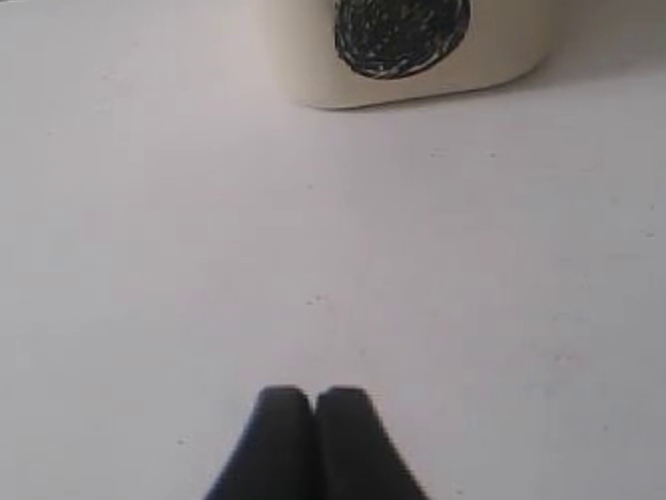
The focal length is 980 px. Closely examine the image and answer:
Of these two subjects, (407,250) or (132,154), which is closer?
(407,250)

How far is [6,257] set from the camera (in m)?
0.450

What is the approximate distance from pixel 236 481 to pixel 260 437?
1.0cm

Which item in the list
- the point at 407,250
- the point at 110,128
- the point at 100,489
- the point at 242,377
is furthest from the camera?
the point at 110,128

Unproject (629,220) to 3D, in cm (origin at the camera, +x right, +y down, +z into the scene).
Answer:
(12.3, -1.3, 41.2)

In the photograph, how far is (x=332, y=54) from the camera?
0.482m

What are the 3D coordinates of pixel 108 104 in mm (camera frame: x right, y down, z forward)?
(-129, -84, 557)

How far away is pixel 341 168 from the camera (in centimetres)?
47.2

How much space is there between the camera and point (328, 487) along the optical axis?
93mm

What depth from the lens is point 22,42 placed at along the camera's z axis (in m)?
0.645

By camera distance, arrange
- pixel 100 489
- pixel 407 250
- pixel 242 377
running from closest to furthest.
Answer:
1. pixel 100 489
2. pixel 242 377
3. pixel 407 250

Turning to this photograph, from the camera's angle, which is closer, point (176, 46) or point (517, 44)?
point (517, 44)

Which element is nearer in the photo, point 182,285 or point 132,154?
point 182,285

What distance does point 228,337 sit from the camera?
0.385 m

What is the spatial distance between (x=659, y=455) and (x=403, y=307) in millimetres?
110

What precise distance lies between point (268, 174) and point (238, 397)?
0.491ft

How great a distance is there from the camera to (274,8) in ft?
1.552

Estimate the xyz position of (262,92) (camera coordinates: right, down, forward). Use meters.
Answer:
(-0.040, -0.088, 0.545)

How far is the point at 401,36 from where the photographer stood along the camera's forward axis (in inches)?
18.74

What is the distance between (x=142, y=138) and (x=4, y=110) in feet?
0.348

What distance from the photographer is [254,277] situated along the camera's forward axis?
0.414 meters

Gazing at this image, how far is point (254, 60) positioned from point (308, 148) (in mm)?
112

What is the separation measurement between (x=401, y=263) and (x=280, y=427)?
306 millimetres
